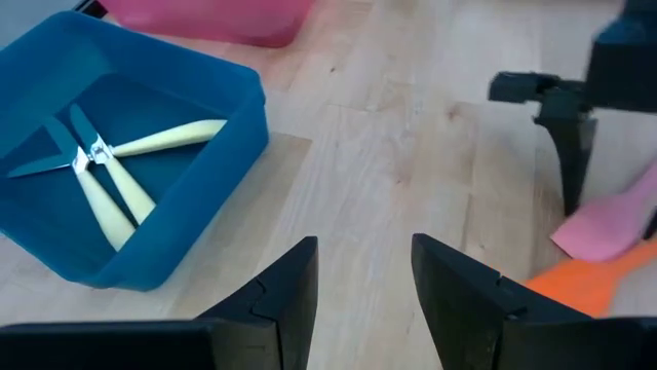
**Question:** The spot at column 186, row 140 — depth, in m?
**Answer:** approximately 0.297 meters

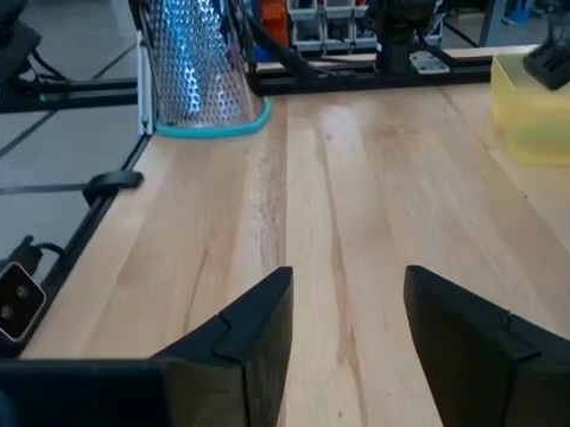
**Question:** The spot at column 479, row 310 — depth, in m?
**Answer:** approximately 0.074 meters

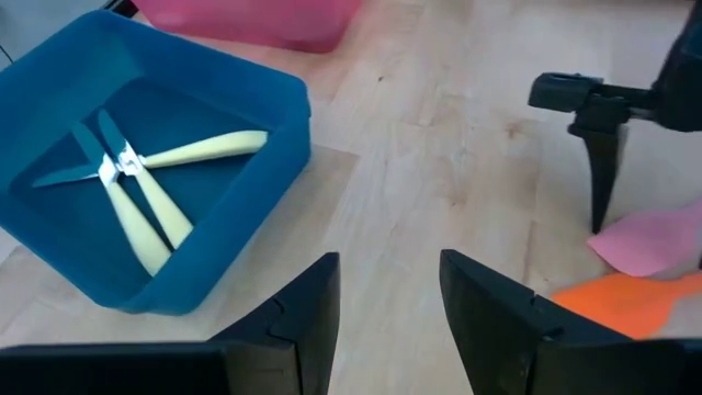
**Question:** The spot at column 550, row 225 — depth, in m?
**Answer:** approximately 0.254 meters

